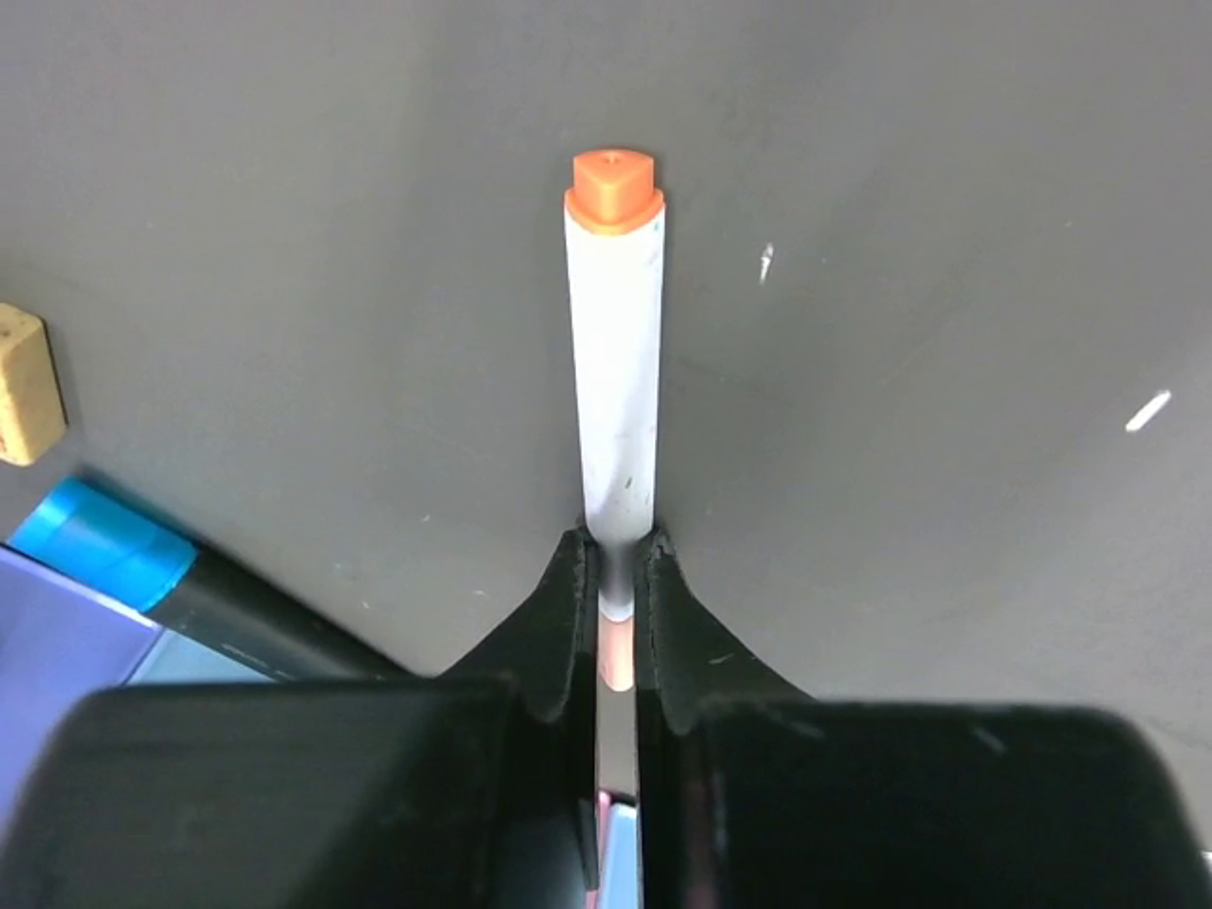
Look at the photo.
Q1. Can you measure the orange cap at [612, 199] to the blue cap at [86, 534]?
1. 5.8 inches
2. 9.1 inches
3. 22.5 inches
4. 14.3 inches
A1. 1. 5.8 inches

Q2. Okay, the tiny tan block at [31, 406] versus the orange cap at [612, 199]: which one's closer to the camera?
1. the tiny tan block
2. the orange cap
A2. 2. the orange cap

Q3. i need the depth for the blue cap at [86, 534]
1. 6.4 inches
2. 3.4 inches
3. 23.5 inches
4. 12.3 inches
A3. 1. 6.4 inches

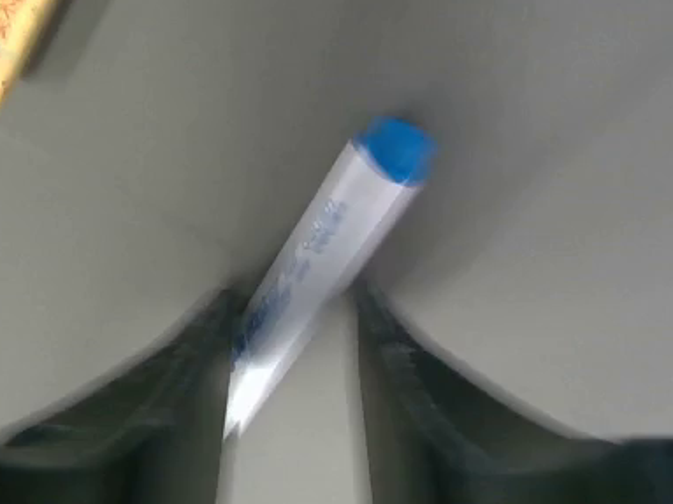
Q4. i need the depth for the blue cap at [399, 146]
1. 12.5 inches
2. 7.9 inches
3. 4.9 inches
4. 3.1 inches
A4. 3. 4.9 inches

